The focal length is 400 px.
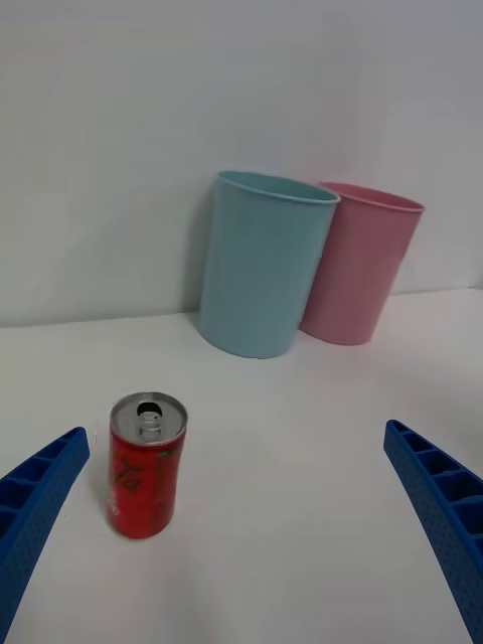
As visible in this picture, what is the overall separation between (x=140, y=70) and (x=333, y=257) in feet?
1.108

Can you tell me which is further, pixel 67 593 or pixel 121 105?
pixel 121 105

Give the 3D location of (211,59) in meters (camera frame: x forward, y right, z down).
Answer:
(0.481, -0.035, -0.325)

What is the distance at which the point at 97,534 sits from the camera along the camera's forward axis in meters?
0.289

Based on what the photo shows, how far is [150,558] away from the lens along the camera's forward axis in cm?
28.0

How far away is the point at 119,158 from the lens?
1.589ft

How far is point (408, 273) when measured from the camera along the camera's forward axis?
2.882 feet

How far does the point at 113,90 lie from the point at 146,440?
40.2cm

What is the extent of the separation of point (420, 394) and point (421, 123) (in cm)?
48.0

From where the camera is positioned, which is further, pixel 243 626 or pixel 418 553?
pixel 418 553

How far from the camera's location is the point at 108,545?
283mm

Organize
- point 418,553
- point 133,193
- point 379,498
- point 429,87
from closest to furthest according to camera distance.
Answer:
1. point 418,553
2. point 379,498
3. point 133,193
4. point 429,87

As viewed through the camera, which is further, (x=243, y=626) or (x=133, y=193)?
(x=133, y=193)

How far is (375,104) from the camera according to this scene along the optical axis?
2.054ft

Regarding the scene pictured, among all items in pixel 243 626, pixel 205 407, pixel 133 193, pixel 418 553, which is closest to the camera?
pixel 243 626

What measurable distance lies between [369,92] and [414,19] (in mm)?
114

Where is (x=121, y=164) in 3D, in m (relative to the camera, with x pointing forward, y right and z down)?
(0.488, -0.147, -0.198)

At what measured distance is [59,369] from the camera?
463mm

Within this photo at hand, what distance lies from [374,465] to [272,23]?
54.1 centimetres

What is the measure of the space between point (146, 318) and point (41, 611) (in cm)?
41.3

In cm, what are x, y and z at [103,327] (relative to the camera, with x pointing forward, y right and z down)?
(56.5, -19.6, 0.5)

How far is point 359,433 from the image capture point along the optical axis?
44.5cm

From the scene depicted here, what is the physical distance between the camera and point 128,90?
1.490ft
